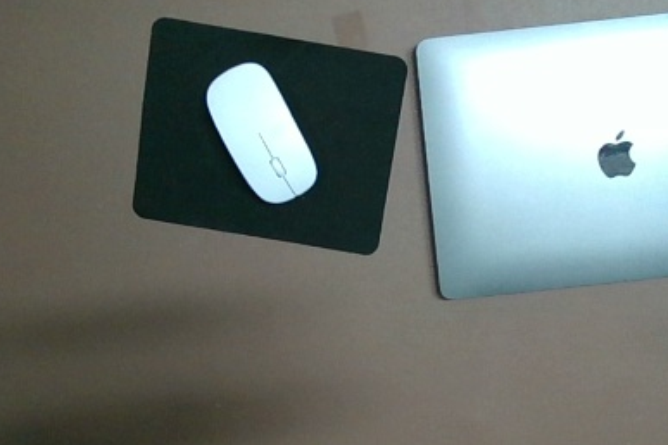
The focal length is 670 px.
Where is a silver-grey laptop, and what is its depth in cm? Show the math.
Pixel: (606, 150)
Edges: (604, 21), (631, 279)
Apparent size = √((631 - 604)² + (279 - 21)²) = 259 px
Real size ≈ 20.8 cm
Depth = focal length · real size / apparent size = 670 · 20.8 / 259 = 53.8 cm
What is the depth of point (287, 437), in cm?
58.7
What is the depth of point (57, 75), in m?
0.54
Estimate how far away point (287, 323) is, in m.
0.57
